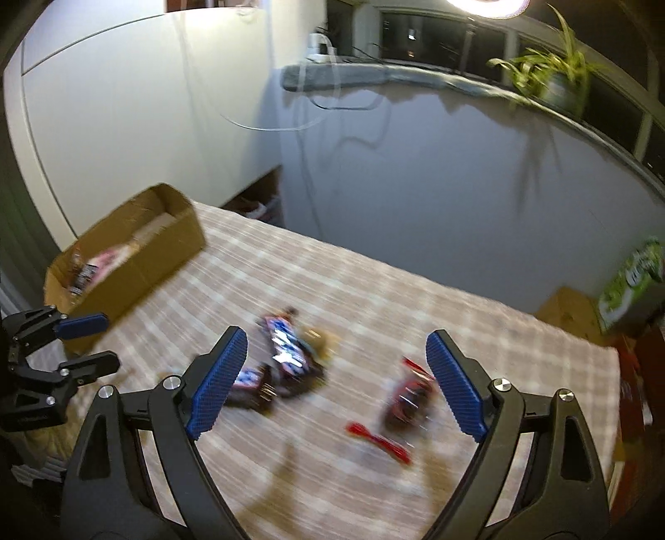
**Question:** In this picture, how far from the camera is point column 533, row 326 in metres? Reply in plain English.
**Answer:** From where the picture was taken, point column 533, row 326 is about 0.214m away.

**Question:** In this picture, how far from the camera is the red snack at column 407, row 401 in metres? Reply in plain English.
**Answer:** From where the picture was taken, the red snack at column 407, row 401 is about 0.156m away.

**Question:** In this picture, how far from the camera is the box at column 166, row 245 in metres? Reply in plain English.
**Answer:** From where the picture was taken, the box at column 166, row 245 is about 0.255m away.

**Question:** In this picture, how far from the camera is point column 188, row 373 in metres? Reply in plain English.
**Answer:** From where the picture was taken, point column 188, row 373 is about 0.073m away.

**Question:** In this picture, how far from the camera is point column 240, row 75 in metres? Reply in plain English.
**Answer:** From where the picture was taken, point column 240, row 75 is about 0.483m away.

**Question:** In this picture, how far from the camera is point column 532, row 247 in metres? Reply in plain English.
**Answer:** From where the picture was taken, point column 532, row 247 is about 0.537m away.

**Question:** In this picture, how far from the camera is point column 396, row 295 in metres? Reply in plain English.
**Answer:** The distance between the lens and point column 396, row 295 is 0.255m.

